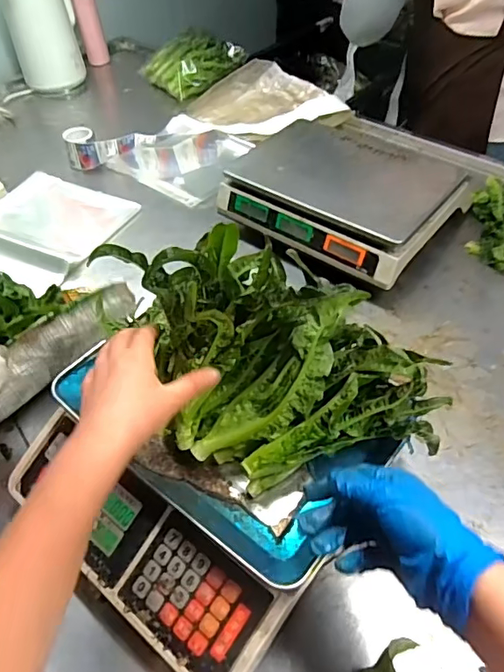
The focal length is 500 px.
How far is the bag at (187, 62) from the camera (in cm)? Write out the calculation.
Endpoints: (162, 91), (230, 42)
Actual span: about 21.0 cm
Apparent span = sqrt((230 - 162)^2 + (91 - 42)^2) = 84 px
Depth = focal length * actual span / apparent span = 500 * 21.0 / 84 = 125.0 cm
